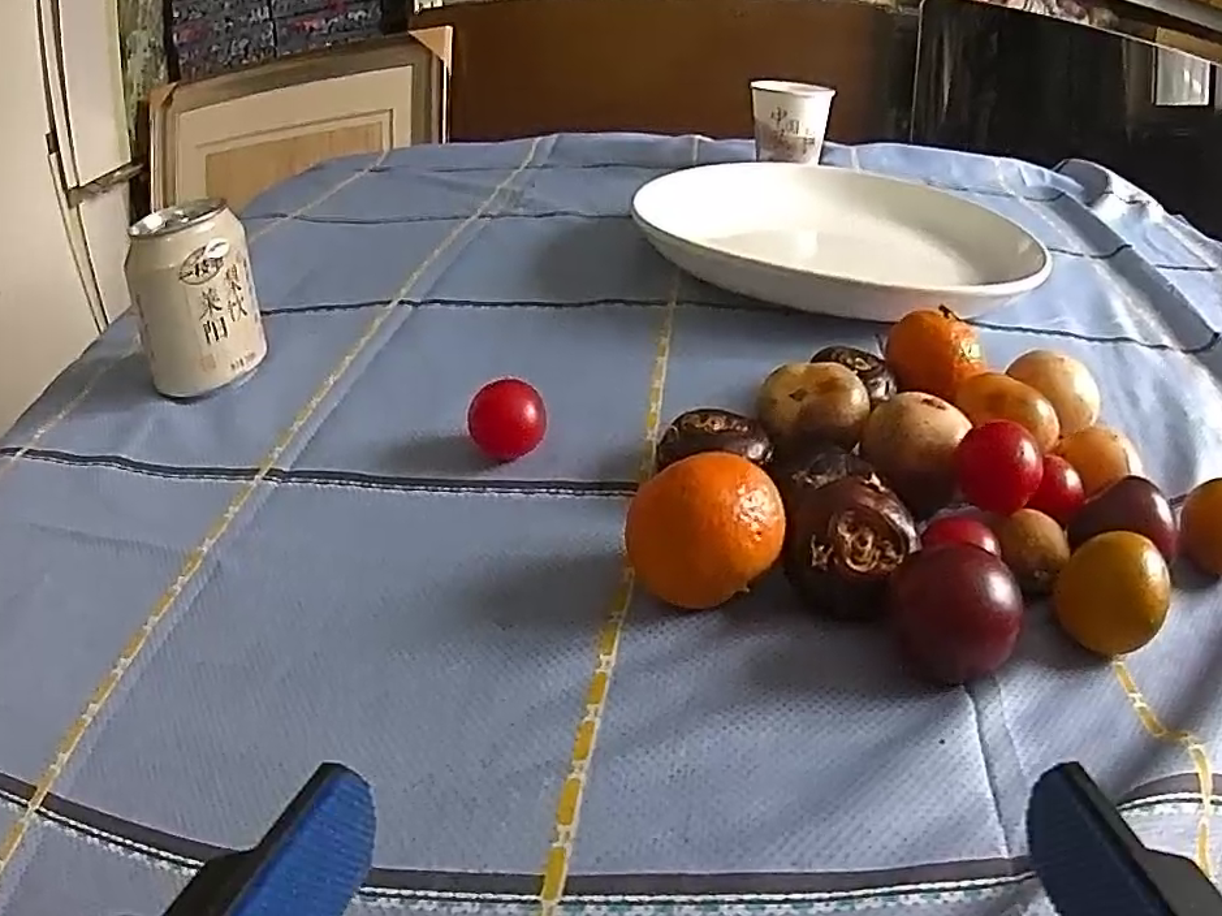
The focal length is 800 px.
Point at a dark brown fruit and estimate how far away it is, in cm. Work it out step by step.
Position in the image: (850, 543)
Endpoints: (844, 621), (857, 474)
Size in pixels = √((857 − 844)² + (621 − 474)²) = 148 px
Actual size ≈ 4.4 cm
Distance = focal length × actual size ÷ size in pixels = 800 × 4.4 ÷ 148 = 23.8 cm
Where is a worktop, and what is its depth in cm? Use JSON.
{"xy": [319, 630], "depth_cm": 22.6}
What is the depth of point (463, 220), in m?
0.532
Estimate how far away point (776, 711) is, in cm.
20.6
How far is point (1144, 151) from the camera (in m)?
1.254
